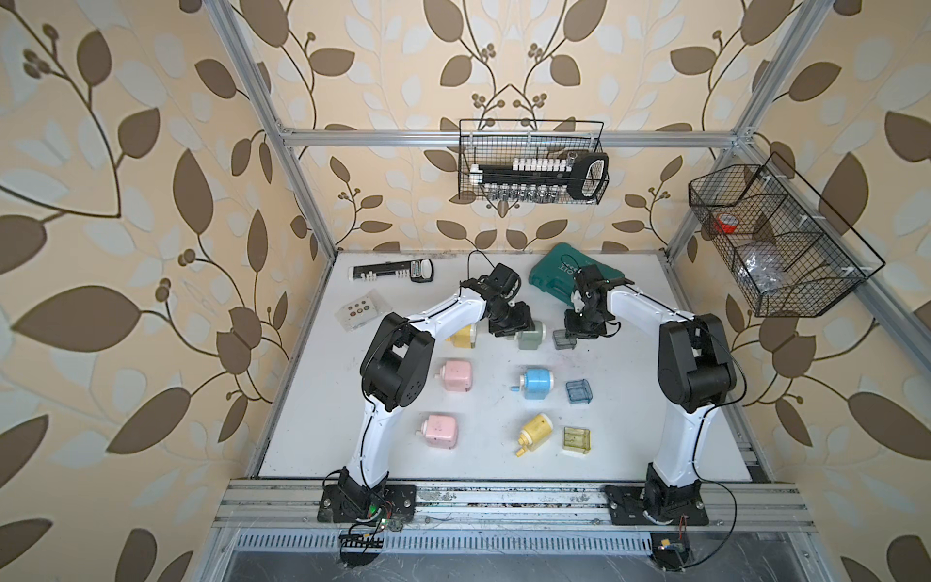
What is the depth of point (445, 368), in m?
0.880
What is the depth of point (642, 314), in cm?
63.1
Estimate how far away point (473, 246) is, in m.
1.247
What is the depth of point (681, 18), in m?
0.747
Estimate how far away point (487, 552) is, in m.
0.708
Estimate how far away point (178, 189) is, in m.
0.638
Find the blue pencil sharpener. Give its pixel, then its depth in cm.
(535, 383), 85.0 cm
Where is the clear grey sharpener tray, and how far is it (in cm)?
(561, 343), 100.0 cm
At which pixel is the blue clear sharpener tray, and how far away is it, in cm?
(579, 392), 92.0 cm
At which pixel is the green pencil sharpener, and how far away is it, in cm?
(529, 340), 95.6 cm
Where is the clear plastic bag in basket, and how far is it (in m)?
(762, 267), 0.712 m
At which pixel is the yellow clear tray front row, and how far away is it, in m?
(574, 439), 0.845 m
